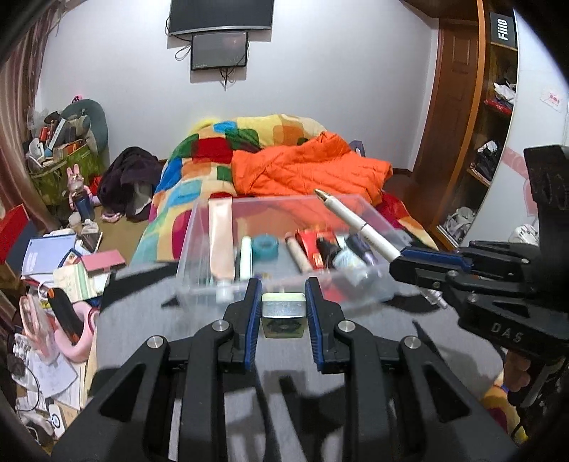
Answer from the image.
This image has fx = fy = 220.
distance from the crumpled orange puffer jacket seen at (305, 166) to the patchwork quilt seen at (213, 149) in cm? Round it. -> 37
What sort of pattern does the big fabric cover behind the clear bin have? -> It has a patchwork of many differently coloured patches.
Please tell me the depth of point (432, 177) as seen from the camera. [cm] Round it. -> 191
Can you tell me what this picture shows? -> A black gripper is in front of a clear bin of assorted items on a grey surface, in a cluttered room with a colourful patchwork cover and a bright orange padded item behind the bin.
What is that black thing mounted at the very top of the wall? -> It looks like a flat black screen, partly cut off by the top of the picture.
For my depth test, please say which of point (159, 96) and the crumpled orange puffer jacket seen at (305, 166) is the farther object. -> point (159, 96)
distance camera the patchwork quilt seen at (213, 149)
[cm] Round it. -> 75
